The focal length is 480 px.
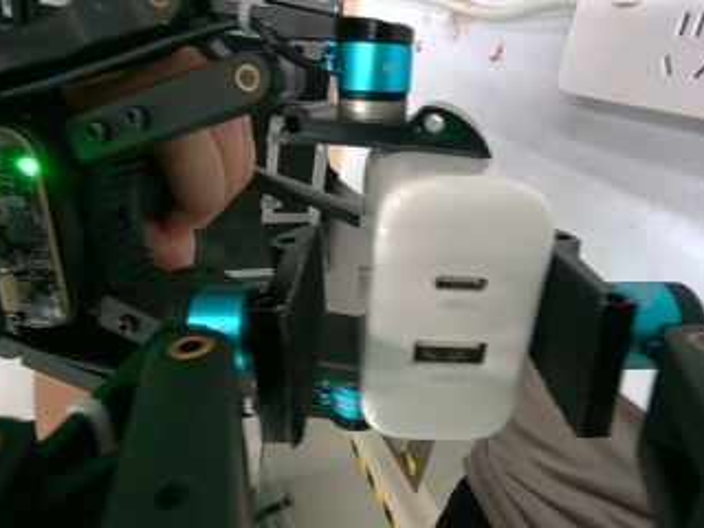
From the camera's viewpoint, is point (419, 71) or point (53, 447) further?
point (419, 71)

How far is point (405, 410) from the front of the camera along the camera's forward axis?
0.378 ft

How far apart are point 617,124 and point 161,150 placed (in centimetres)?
20.6

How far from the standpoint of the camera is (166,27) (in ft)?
0.33

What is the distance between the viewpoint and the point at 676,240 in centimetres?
20.3

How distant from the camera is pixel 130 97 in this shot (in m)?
0.11

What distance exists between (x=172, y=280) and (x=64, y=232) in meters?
0.03

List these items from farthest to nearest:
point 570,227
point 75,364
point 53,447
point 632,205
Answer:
point 570,227
point 632,205
point 75,364
point 53,447

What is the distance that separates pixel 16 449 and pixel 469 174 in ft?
0.27

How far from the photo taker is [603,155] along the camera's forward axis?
0.23 m

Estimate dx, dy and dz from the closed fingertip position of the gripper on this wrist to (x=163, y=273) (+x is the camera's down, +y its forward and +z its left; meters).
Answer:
(-0.006, 0.025, 0.067)

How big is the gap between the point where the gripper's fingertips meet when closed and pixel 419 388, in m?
0.02

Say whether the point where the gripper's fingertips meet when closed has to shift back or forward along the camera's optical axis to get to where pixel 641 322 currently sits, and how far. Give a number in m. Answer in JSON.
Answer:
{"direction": "back", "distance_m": 0.028}

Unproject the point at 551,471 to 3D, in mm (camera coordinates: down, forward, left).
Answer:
(187, 418, -179)

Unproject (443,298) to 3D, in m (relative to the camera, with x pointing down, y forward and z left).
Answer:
(0.007, 0.103, -0.020)

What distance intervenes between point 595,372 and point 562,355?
0.01 meters

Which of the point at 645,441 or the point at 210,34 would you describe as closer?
the point at 645,441

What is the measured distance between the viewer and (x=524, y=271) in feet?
0.31

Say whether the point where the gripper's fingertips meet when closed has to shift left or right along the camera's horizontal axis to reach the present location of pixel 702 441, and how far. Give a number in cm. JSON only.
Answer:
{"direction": "right", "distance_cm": 3.1}

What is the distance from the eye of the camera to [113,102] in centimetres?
10.8

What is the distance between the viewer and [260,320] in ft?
0.27

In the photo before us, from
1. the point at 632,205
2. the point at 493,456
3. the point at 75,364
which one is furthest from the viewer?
the point at 493,456

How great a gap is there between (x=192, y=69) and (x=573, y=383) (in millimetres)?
99

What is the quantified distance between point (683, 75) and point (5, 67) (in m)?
0.21

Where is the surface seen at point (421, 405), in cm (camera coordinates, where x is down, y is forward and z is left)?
(3.4, 11.5, -1.7)

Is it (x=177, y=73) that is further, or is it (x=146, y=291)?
(x=146, y=291)

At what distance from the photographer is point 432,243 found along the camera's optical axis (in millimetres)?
97
